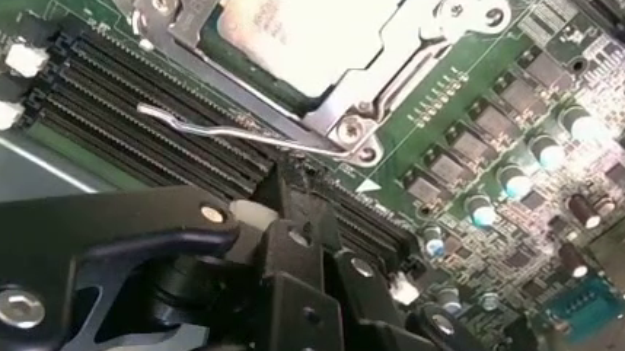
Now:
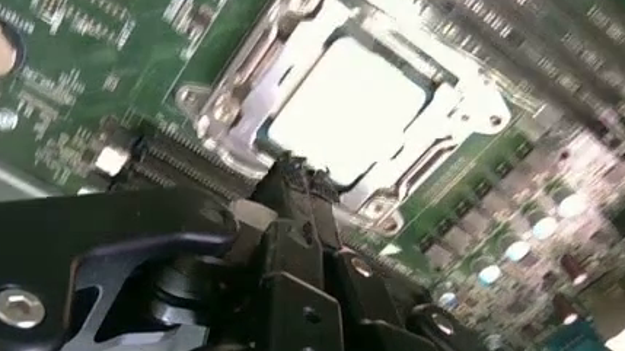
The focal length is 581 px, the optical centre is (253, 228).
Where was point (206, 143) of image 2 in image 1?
[142, 43]
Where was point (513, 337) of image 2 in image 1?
[513, 296]
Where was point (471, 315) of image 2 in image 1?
[463, 268]
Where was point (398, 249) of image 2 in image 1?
[377, 186]
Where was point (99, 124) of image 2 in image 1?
[16, 22]
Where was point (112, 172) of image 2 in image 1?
[27, 75]
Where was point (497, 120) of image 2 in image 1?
[497, 15]
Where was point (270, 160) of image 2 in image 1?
[220, 67]
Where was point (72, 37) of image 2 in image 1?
out of view
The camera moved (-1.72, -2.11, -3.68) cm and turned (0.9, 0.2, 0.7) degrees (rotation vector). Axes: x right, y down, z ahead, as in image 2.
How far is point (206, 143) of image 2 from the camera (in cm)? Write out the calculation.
In image 1: (142, 43)
Lens distortion: small
Without the rotation = (142, 43) rotated by (-0.9, -0.2, -0.7) degrees = (138, 54)
Disparity in y = 54 − 143 = -89 px
Pixels from centre = 54 − 228 = -174 px
Depth = (focal length × move down − pixels from centre × move ahead) ÷ disparity = (581 × (-2.11) − (-174) × (-3.68)) ÷ (-89) = (-1225.91 − 640.32) ÷ (-89) = -1866.23 ÷ (-89) = 21.0 cm
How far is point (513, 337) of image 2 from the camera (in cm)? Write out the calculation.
In image 1: (513, 296)
Lens distortion: small
Without the rotation = (513, 296) rotated by (-0.9, -0.2, -0.7) degrees = (512, 302)
Disparity in y = 302 − 337 = -35 px
Pixels from centre = 302 − 228 = 74 px
Depth = (focal length × move down − pixels from centre × move ahead) ÷ disparity = (581 × (-2.11) − 74 × (-3.68)) ÷ (-35) = (-1225.91 − (-272.32)) ÷ (-35) = -953.59 ÷ (-35) = 27.2 cm
